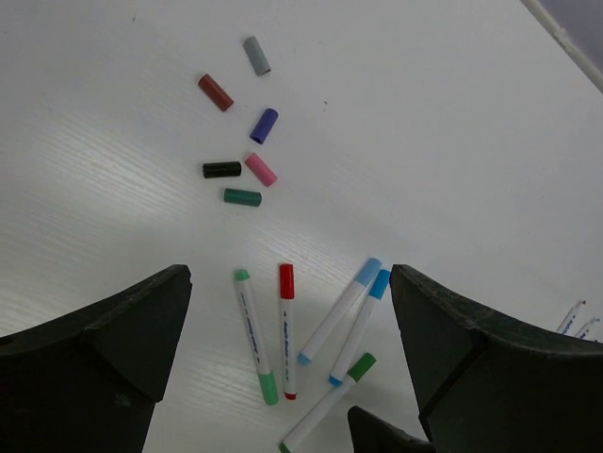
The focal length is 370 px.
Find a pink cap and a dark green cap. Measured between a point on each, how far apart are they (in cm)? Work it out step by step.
Pink cap: at (261, 169), depth ≈ 31.6 cm
Dark green cap: at (242, 197), depth ≈ 30.9 cm
Gap across the image ≈ 2.9 cm
Depth gap = 31.6 − 30.9 = 0.7 cm
Straight-line distance = √(gap across the image² + depth gap²) = √(2.9² + 0.7²) = 3.0 cm
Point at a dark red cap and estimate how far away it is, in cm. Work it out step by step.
Pixel: (215, 92)
Edge pixels: (201, 77), (229, 107)
Size in the image = √((229 − 201)² + (107 − 77)²) = 41 px
Physical size ≈ 3.2 cm
Depth = focal length × physical size ÷ size in the image = 370 × 3.2 ÷ 41 = 28.9 cm
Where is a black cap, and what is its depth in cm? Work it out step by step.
Pixel: (221, 170)
Edge pixels: (202, 170), (241, 168)
Size in the image = √((241 − 202)² + (170 − 168)²) = 39 px
Physical size ≈ 3.1 cm
Depth = focal length × physical size ÷ size in the image = 370 × 3.1 ÷ 39 = 29.4 cm
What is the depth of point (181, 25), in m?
0.294
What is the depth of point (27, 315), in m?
0.257
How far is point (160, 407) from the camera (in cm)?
29.3
